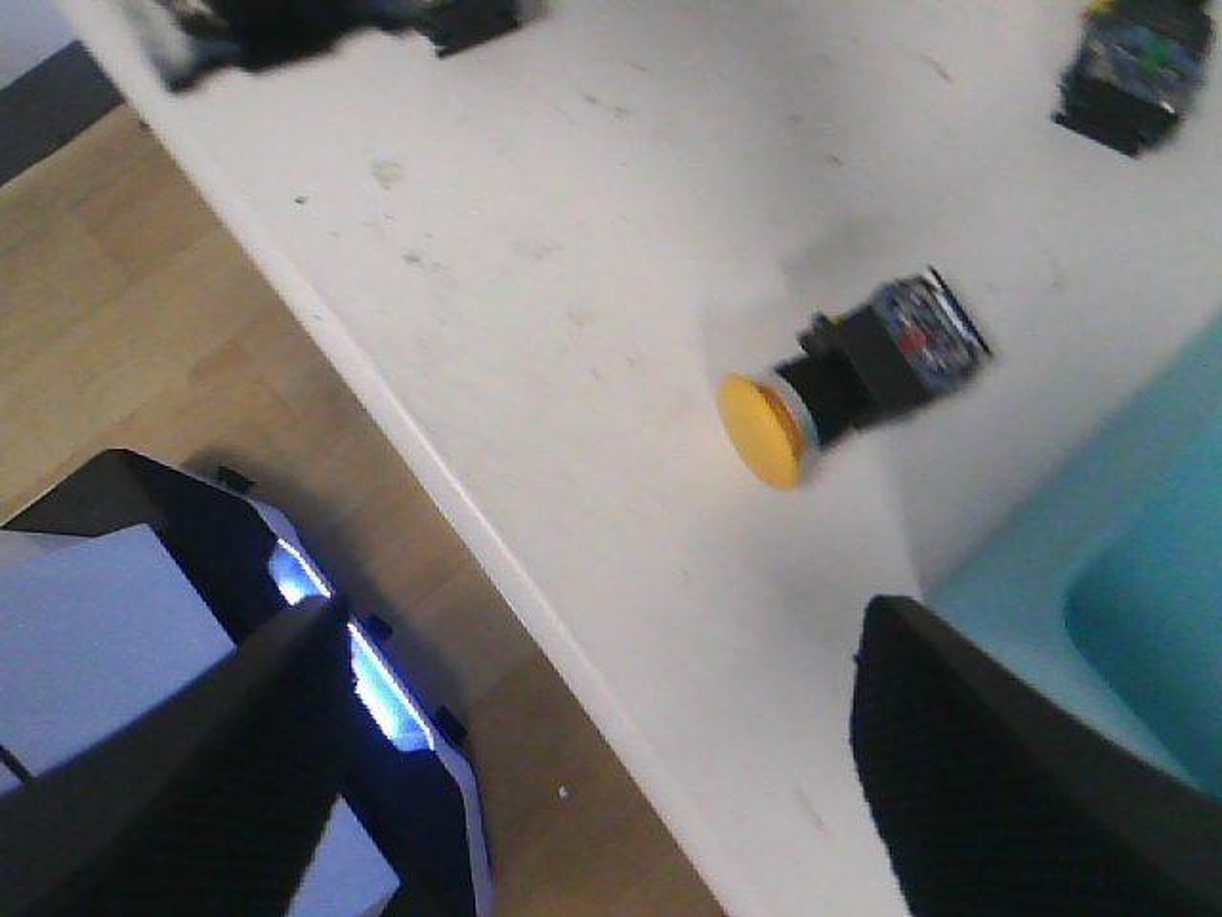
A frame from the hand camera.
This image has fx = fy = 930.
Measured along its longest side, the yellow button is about 4cm.
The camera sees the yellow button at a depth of 29cm.
